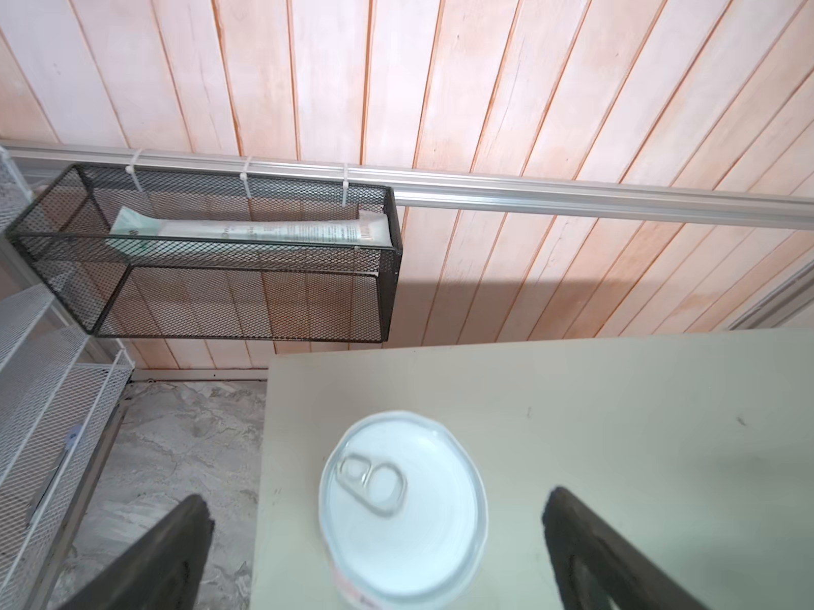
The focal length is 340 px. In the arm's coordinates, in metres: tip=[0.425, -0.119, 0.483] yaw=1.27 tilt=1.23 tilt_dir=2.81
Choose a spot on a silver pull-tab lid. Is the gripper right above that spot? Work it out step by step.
Silver pull-tab lid: pixel (402, 507)
Spot straight below the gripper: (361, 561)
Gap right in the picture: about 0.017 m
Gap up in the picture: about 0.019 m
Picture right, in the arm's axes = (cos(yaw), sin(yaw)) = (cos(1.27), sin(1.27)) = (0.296, 0.955)
Picture up, in the arm's axes = (-sin(yaw), cos(yaw)) = (-0.955, 0.296)
Move = gap right * picture right + gap up * picture up = 0.017 * (0.296, 0.955) + 0.019 * (-0.955, 0.296) = (-0.013, 0.022) m
Goal = tip + move = (0.425, -0.119) + (-0.013, 0.022) = (0.412, -0.097) m
Distance to move = sqrt((-0.013)^2 + 0.022^2) = 0.026 m
Lined up (within 0.02 m)? 0.026 >= 0.02, so no
